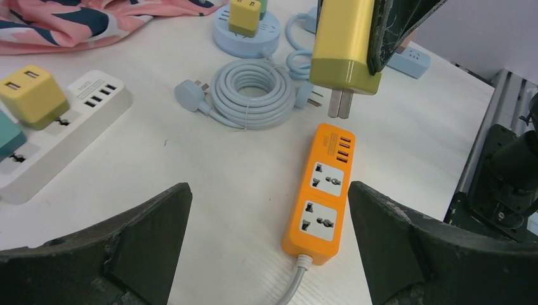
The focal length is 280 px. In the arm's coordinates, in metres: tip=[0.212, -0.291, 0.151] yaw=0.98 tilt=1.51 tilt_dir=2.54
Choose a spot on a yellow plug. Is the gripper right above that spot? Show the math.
Yellow plug: at (32, 95)
Where the gripper would land: (247, 259)
Gap right in the image ≈ -0.202 m
Gap up in the image ≈ 0.110 m
Image right, in the arm's axes = (cos(yaw), sin(yaw)) = (cos(0.98), sin(0.98)) = (0.557, 0.830)
Image up, in the arm's axes = (-sin(yaw), cos(yaw)) = (-0.830, 0.557)
Move = gap right * image right + gap up * image up = -0.202 * (0.557, 0.830) + 0.110 * (-0.830, 0.557) = (-0.204, -0.106) m
Goal = tip + move = (0.212, -0.291) + (-0.204, -0.106) = (0.008, -0.397) m
Length of the move = sqrt((-0.204)^2 + (-0.106)^2) = 0.230 m
Lined up (within 0.02 m)? 0.230 >= 0.02, so no
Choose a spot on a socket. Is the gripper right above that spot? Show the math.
Socket: at (98, 94)
Where the gripper would land: (247, 259)
Gap right in the image ≈ -0.176 m
Gap up in the image ≈ 0.156 m
Image right, in the arm's axes = (cos(yaw), sin(yaw)) = (cos(0.98), sin(0.98)) = (0.557, 0.830)
Image up, in the arm's axes = (-sin(yaw), cos(yaw)) = (-0.830, 0.557)
Move = gap right * image right + gap up * image up = -0.176 * (0.557, 0.830) + 0.156 * (-0.830, 0.557) = (-0.228, -0.059) m
Goal = tip + move = (0.212, -0.291) + (-0.228, -0.059) = (-0.016, -0.350) m
Length of the move = sqrt((-0.228)^2 + (-0.059)^2) = 0.236 m
Lined up (within 0.02 m)? 0.236 >= 0.02, so no
